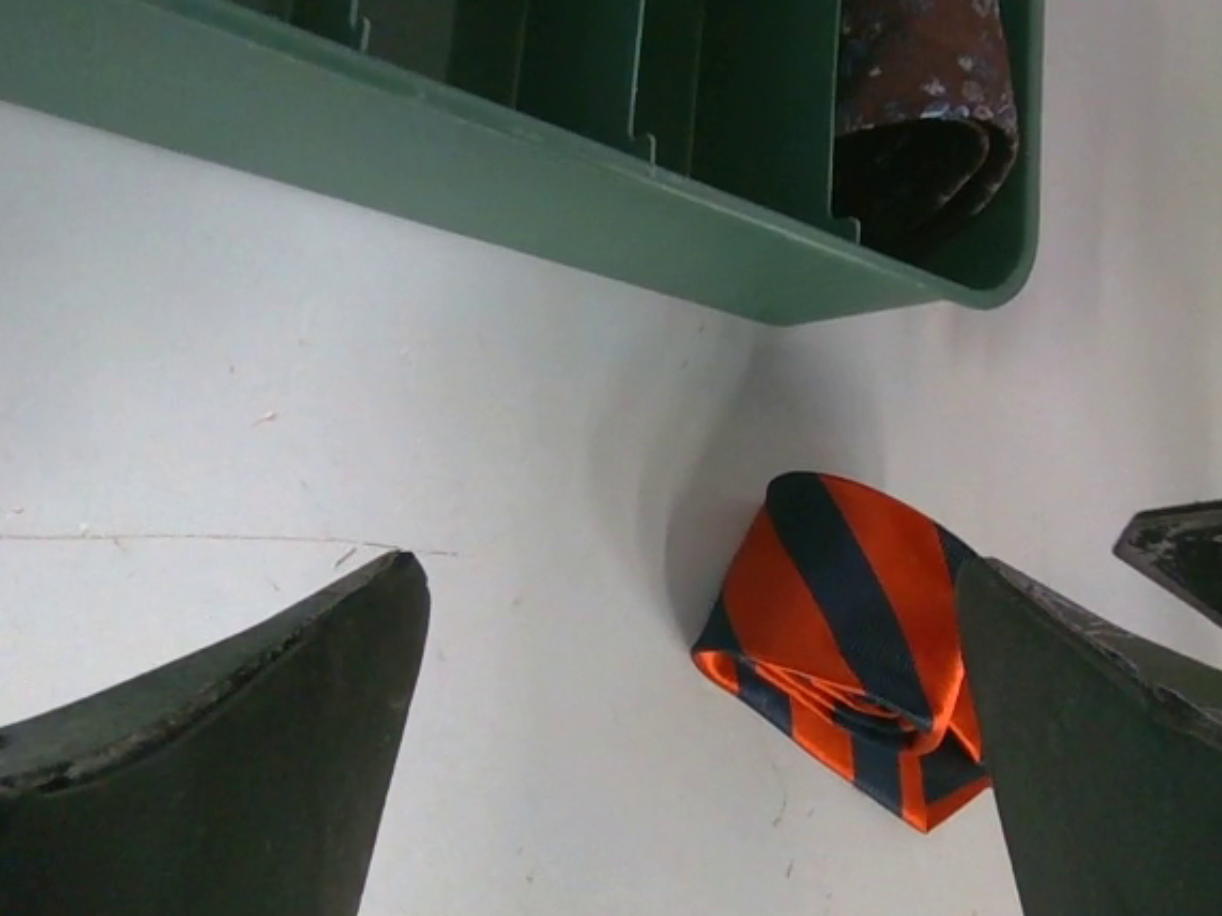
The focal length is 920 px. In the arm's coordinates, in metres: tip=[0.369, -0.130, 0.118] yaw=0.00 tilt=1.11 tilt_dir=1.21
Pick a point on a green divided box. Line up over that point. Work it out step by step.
Green divided box: at (561, 101)
Where the gripper would land: (439, 573)
Gap right in the image ≈ 0.014 m
Gap up in the image ≈ 0.117 m
Image right, in the arm's axes = (cos(yaw), sin(yaw)) = (cos(0.00), sin(0.00)) = (1.000, 0.000)
Image up, in the arm's axes = (-sin(yaw), cos(yaw)) = (0.000, 1.000)
Move = gap right × image right + gap up × image up = 0.014 × (1.000, 0.000) + 0.117 × (0.000, 1.000) = (0.014, 0.117) m
New position = tip + move = (0.369, -0.130) + (0.014, 0.117) = (0.383, -0.013) m
Distance to move = √(0.014² + 0.117²) = 0.118 m
Lined up to begin with (within 0.02 m)? 0.118 ≥ 0.02, so no
